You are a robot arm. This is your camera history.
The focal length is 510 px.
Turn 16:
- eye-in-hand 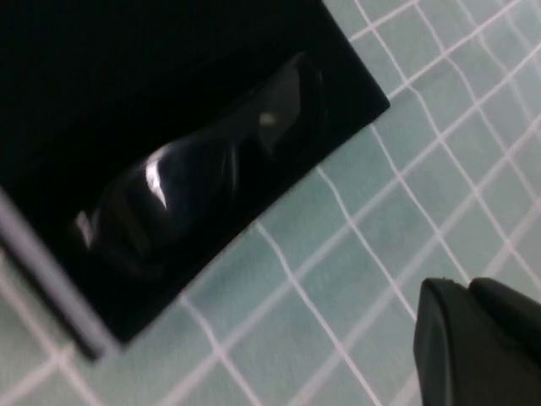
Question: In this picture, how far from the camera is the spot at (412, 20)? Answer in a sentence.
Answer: The depth is 12.5 inches.

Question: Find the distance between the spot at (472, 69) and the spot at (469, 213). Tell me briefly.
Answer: Around 4.0 inches.

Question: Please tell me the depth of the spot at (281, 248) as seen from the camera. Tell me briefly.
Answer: Somewhere near 9.0 inches.

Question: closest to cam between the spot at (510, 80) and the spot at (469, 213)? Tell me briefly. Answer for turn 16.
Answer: the spot at (469, 213)

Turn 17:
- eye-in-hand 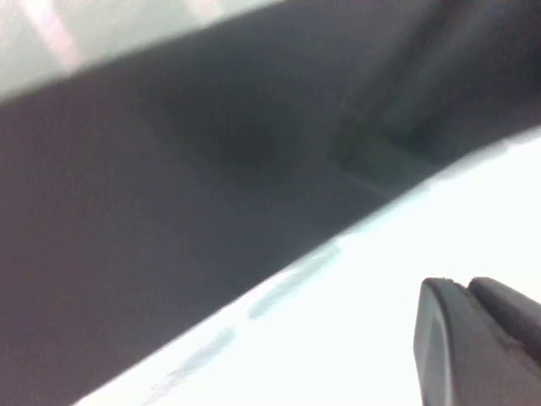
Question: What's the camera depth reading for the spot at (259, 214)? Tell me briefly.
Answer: Close to 6.6 inches.

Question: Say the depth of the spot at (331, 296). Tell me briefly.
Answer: Close to 6.8 inches.

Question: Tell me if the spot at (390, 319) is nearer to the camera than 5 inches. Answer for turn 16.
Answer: no

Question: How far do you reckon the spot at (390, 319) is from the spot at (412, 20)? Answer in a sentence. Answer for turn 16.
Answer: That's roughly 7.3 inches.

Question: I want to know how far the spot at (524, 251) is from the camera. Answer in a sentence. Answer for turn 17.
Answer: The camera is 8.4 inches from the spot at (524, 251).

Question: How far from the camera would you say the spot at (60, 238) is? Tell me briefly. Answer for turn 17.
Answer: Around 5.6 inches.

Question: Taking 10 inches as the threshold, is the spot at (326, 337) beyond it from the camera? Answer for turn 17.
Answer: no

